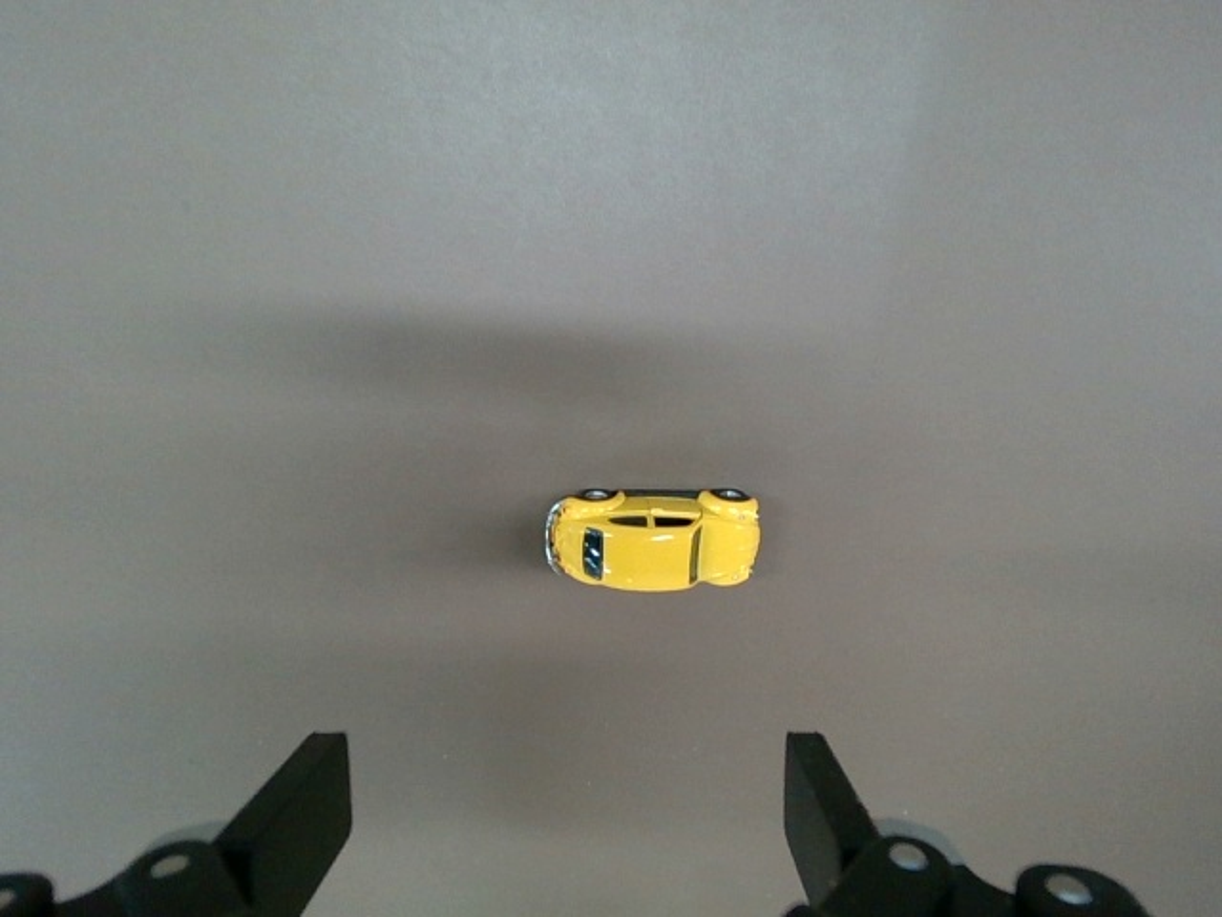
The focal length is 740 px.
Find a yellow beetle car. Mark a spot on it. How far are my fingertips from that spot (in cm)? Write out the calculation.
Where the fingertips would meet: pixel (570, 746), depth ~ 16.4 cm
Yellow beetle car: pixel (653, 539), depth ~ 35.5 cm
Ahead = object depth - fingertip depth = 35.5 - 16.4 = 19.1 cm
Right of the fingertips ~ 2.8 cm
Down from the fingertips ~ -2.7 cm
Distance = sqrt(ahead**2 + right**2 + down**2) = sqrt(19.1**2 + 2.8**2 + (-2.7)**2) = 19.5 cm
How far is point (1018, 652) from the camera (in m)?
0.43
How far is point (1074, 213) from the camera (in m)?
0.35
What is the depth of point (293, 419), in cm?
35.7
